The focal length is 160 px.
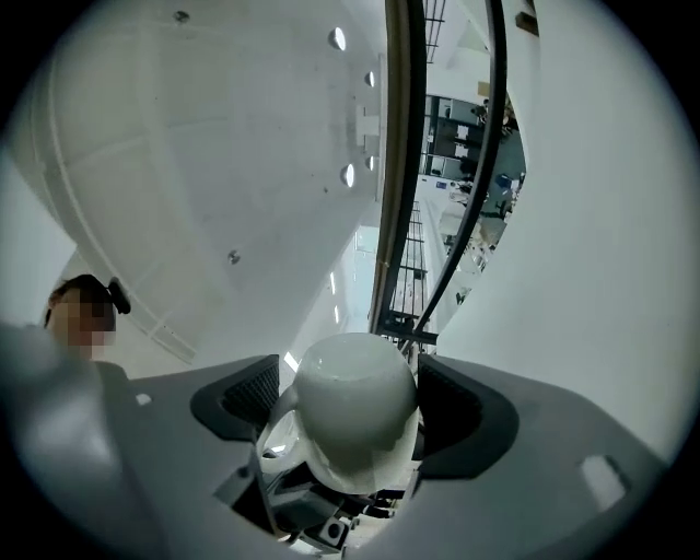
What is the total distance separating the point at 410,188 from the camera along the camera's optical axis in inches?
13.96

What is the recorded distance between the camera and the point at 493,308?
0.809 ft

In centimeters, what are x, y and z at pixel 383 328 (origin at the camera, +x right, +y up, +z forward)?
(17.9, -25.7, 82.1)

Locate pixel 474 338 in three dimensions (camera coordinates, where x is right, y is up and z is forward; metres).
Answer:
(0.265, -0.126, 0.289)

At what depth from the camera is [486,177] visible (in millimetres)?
283

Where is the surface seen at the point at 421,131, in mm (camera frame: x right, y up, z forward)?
(156, 314, 267)

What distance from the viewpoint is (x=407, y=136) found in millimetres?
274

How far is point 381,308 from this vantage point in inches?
27.16

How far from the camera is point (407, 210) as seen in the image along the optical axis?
397 millimetres

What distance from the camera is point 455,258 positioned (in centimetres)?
44.7

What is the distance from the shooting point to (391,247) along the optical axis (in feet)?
1.570

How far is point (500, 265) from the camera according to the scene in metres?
0.249
